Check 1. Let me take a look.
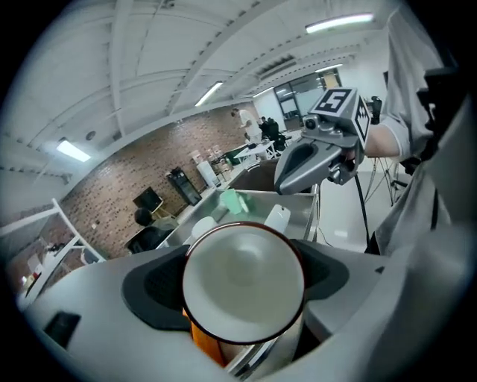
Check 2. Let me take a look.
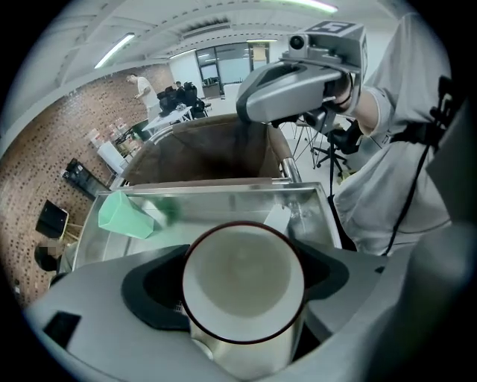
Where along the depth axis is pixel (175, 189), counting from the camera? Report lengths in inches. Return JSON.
{"estimate_in": 6.9}

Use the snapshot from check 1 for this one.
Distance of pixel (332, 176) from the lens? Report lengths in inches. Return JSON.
{"estimate_in": 5.9}

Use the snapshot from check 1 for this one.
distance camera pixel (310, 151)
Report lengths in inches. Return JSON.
{"estimate_in": 6.2}

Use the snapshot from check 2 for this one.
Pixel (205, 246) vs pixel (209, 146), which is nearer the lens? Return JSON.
{"estimate": "pixel (205, 246)"}

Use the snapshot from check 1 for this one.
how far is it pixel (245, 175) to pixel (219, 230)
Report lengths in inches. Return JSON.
{"estimate_in": 23.7}

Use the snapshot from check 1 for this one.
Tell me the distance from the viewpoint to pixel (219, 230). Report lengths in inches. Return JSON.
{"estimate_in": 3.1}

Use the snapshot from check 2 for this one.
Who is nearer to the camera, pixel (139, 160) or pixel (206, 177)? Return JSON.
{"estimate": "pixel (139, 160)"}

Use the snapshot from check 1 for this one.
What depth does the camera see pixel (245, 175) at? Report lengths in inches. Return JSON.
{"estimate_in": 26.3}

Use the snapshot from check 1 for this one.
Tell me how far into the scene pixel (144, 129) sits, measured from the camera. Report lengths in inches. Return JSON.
{"estimate_in": 92.0}

